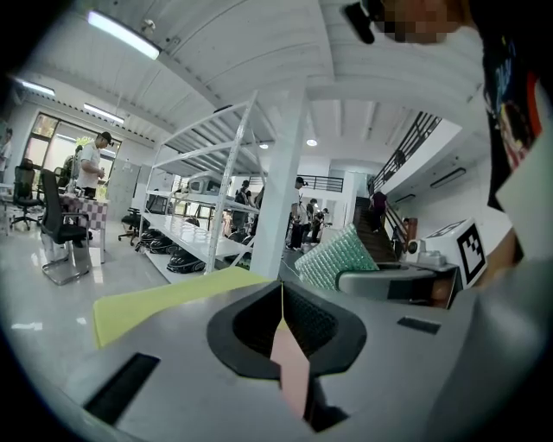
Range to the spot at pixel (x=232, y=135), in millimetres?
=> Approximately 1421 mm
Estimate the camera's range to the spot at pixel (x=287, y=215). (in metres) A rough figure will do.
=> Approximately 1.29 m
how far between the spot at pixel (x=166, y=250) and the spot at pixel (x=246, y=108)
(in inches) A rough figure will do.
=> Approximately 79 in
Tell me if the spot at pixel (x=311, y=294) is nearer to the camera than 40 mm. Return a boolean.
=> False
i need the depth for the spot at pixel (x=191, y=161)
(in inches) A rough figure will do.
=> Approximately 52 in
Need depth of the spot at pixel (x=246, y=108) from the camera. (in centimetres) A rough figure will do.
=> Approximately 87 cm
